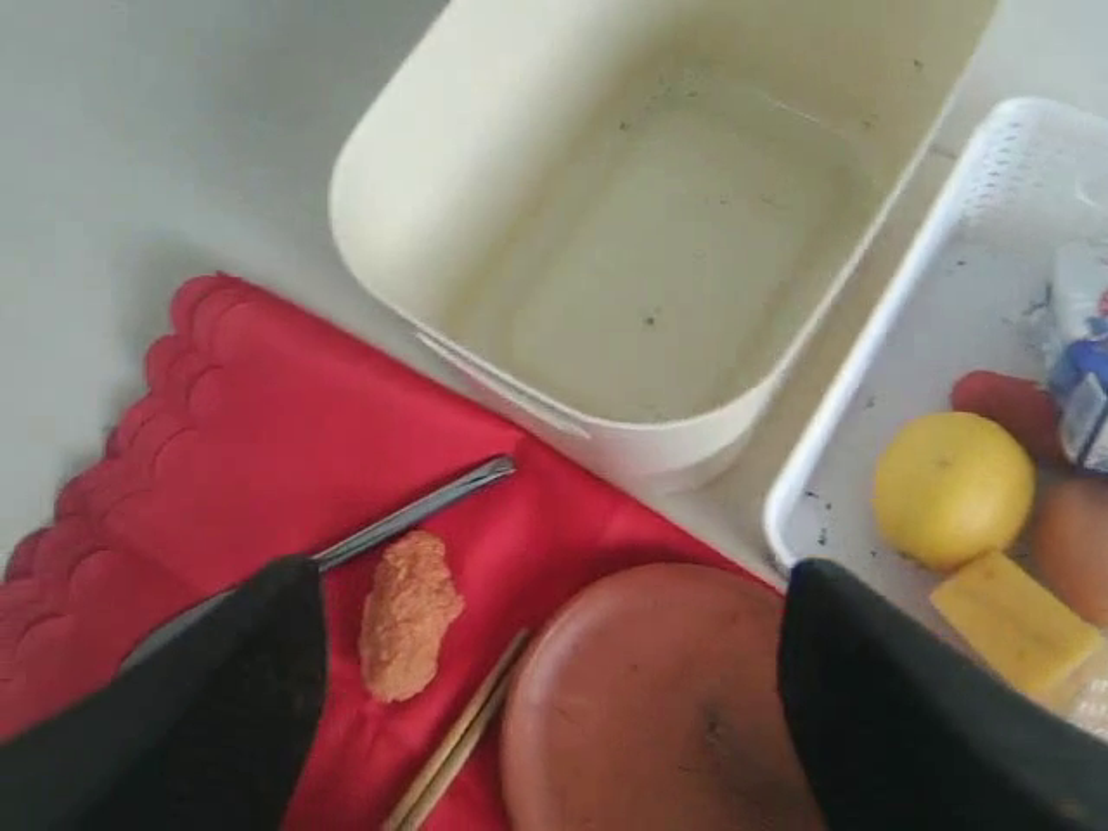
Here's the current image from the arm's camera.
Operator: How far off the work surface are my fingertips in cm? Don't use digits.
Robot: Twenty-seven centimetres
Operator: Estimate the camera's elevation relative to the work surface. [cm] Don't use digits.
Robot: Thirty-nine centimetres
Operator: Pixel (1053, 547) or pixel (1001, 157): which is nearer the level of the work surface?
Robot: Pixel (1053, 547)
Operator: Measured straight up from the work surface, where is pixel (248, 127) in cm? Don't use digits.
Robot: Zero centimetres
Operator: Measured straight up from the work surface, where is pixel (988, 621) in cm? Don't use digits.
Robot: Five centimetres
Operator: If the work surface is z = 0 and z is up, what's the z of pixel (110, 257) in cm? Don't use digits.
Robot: Zero centimetres
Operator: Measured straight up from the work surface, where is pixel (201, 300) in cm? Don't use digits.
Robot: Four centimetres
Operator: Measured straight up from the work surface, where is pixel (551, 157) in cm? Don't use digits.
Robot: Two centimetres
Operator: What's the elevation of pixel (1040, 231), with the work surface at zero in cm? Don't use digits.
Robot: Two centimetres
